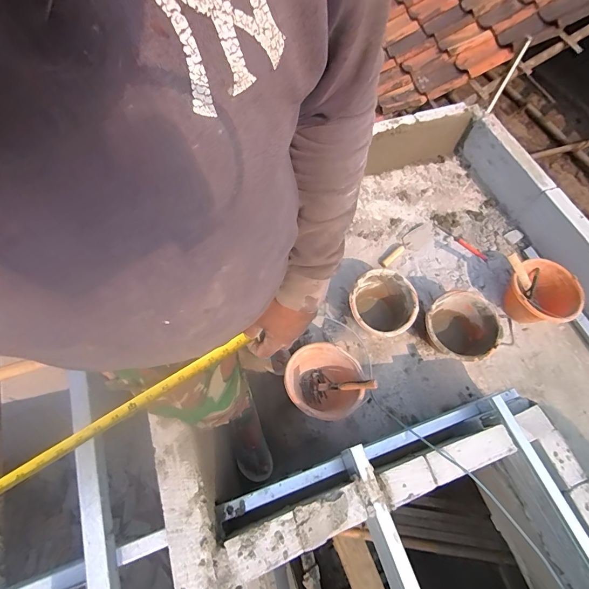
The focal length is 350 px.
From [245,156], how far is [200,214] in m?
0.041

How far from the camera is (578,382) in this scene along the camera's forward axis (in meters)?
1.354

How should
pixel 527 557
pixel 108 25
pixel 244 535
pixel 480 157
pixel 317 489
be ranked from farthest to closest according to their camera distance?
pixel 480 157 → pixel 527 557 → pixel 317 489 → pixel 244 535 → pixel 108 25

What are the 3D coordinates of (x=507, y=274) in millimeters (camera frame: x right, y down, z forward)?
(936, -89, 1526)

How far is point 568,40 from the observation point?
6.606 feet

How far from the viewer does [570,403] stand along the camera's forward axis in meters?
1.326

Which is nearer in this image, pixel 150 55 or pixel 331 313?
pixel 150 55

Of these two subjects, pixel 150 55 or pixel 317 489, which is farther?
pixel 317 489

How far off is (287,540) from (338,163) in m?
0.712

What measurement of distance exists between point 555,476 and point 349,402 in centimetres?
61.4

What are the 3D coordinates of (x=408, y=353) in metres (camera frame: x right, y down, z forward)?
(0.450, 0.232, 1.376)

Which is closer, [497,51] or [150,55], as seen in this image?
[150,55]

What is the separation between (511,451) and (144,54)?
46.52 inches

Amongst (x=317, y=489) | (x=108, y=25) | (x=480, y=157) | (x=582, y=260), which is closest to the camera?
(x=108, y=25)

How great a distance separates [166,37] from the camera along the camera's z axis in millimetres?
132

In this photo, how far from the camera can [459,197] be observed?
68.48 inches

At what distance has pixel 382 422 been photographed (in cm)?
125.7

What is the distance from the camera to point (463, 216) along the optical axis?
5.523ft

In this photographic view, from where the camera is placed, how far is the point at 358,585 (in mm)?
2023

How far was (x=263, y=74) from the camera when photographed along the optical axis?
0.540 feet

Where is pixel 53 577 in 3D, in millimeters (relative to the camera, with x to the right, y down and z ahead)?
(-439, 515, 631)

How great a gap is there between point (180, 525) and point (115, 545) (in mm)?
133

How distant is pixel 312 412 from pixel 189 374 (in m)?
0.662
